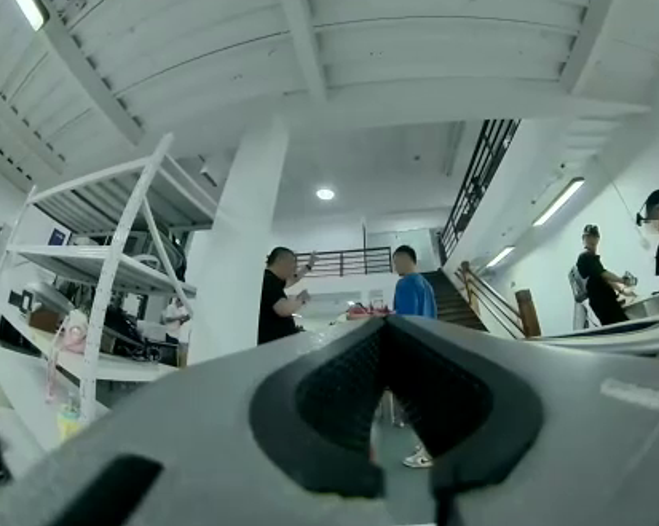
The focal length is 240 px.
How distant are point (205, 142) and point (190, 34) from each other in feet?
2.854

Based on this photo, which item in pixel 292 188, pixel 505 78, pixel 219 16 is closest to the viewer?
pixel 219 16

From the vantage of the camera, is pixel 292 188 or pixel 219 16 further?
pixel 292 188

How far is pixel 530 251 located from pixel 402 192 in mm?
3957

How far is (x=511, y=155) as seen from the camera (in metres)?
2.160

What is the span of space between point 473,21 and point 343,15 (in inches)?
34.38

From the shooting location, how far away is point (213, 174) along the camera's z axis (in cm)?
562.7

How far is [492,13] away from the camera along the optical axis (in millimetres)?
756

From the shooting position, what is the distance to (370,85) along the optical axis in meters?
1.456

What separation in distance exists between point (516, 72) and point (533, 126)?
788 mm

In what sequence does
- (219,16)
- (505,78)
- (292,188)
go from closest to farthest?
(219,16)
(505,78)
(292,188)

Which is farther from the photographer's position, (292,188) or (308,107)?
(292,188)

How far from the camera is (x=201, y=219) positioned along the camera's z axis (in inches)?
57.99

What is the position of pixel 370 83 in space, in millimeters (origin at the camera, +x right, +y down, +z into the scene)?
(272, -1340, 1457)

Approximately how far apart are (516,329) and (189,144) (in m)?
4.360

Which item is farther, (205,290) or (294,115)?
(294,115)

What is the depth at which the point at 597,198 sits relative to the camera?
1.926 m

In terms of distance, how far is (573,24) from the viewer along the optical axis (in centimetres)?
57.7

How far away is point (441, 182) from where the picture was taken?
20.972 feet

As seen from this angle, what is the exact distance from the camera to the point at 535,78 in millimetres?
1110

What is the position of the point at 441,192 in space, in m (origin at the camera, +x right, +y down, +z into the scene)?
(3.314, -2.034, 6.404)

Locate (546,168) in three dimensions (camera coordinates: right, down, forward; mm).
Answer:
(2541, -992, 1961)

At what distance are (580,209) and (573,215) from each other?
18.6 cm
